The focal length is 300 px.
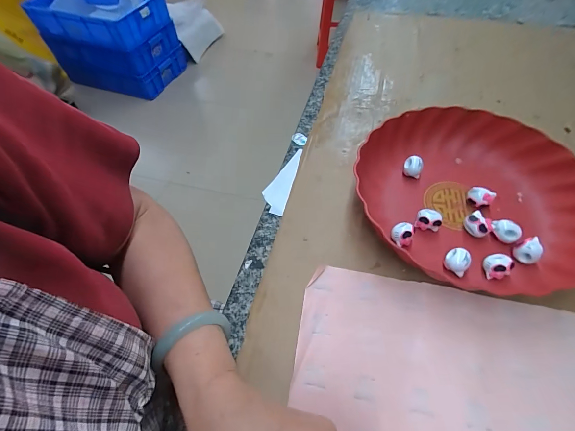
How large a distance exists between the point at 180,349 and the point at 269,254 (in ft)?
0.459

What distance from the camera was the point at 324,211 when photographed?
14.04 inches

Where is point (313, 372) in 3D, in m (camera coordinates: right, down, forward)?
(0.023, 0.137, 0.258)

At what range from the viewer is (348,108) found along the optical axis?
0.469 metres

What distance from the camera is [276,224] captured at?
0.359 m

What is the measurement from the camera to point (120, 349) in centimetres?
17.9

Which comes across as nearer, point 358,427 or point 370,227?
point 358,427

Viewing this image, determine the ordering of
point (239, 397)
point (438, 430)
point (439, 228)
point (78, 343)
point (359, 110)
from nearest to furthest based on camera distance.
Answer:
point (78, 343) → point (239, 397) → point (438, 430) → point (439, 228) → point (359, 110)

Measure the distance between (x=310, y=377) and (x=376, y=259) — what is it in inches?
5.36

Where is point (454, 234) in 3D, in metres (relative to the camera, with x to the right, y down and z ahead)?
(0.187, 0.021, 0.333)

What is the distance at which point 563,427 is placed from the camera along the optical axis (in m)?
0.231

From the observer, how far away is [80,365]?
0.512 feet

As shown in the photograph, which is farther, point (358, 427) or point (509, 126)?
point (509, 126)

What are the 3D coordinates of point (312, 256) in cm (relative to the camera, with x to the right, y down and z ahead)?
(2.8, 4.4, 32.3)

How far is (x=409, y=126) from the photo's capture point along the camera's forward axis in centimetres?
38.6

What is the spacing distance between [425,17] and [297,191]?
544 mm

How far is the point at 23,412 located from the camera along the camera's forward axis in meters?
0.130

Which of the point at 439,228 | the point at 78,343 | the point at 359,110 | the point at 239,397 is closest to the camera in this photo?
the point at 78,343

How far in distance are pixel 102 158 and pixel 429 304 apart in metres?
0.318

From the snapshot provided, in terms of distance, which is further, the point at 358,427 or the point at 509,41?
the point at 509,41

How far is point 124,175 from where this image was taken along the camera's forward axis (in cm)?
26.4

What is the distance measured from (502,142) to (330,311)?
0.308 m

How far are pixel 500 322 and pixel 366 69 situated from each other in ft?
1.422
